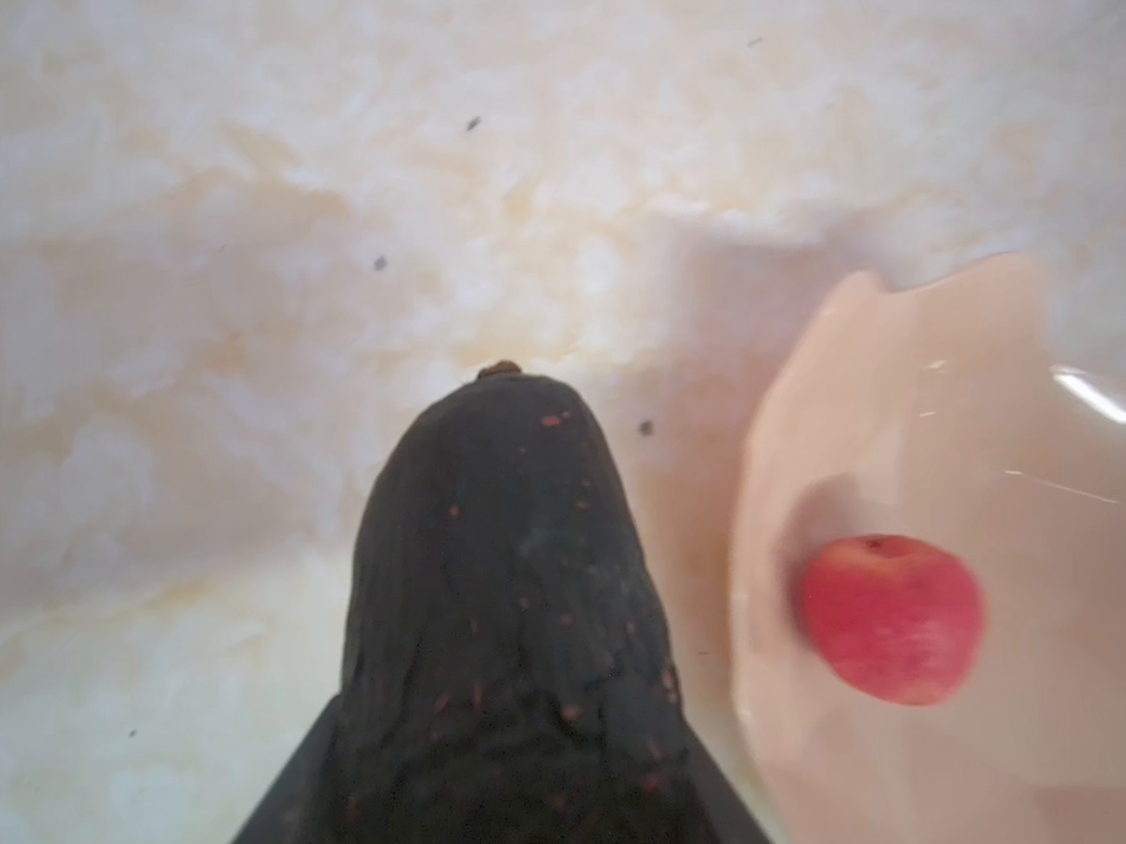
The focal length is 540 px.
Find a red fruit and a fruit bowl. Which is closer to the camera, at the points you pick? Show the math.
Red fruit: pixel (890, 601), depth ≈ 19.3 cm
Fruit bowl: pixel (922, 426), depth ≈ 24.8 cm
Compare the depths: 19.3 < 24.8
Closer to the camera: red fruit
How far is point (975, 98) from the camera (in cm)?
33.9
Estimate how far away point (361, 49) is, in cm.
21.5
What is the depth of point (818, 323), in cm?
17.8
